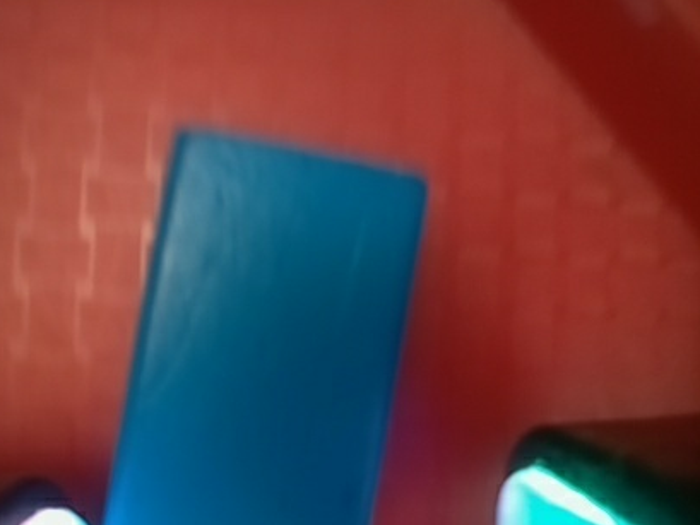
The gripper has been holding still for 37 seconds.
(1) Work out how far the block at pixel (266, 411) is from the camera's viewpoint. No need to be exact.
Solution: Roughly 8 centimetres
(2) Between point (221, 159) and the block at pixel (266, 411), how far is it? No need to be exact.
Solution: Roughly 4 centimetres
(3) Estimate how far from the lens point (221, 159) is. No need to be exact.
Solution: Roughly 8 centimetres
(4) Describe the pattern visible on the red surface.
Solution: It has a faint, repeating pattern of interlocking, brick-like shapes.
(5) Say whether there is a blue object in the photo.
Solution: Yes, there is a blue object in view.
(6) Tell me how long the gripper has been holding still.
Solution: 37 seconds
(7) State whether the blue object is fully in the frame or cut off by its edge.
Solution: Cut off by the bottom edge
